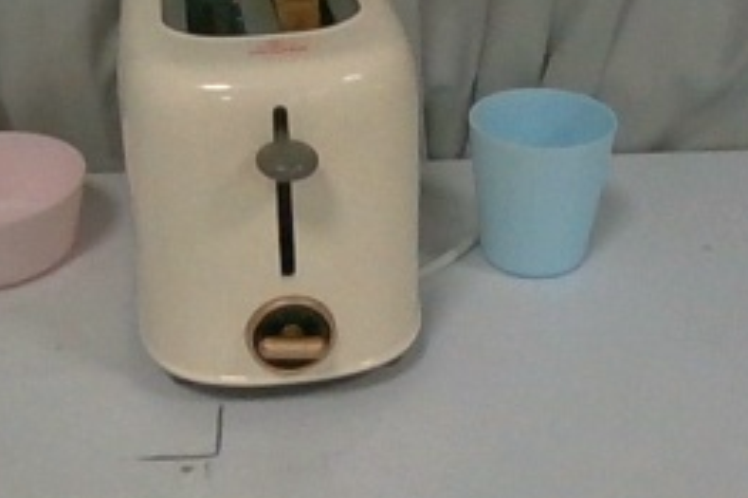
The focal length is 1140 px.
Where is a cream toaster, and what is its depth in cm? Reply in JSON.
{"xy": [271, 138], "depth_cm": 46.0}
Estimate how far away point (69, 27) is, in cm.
66.6
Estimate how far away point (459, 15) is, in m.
0.68
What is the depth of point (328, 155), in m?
0.47
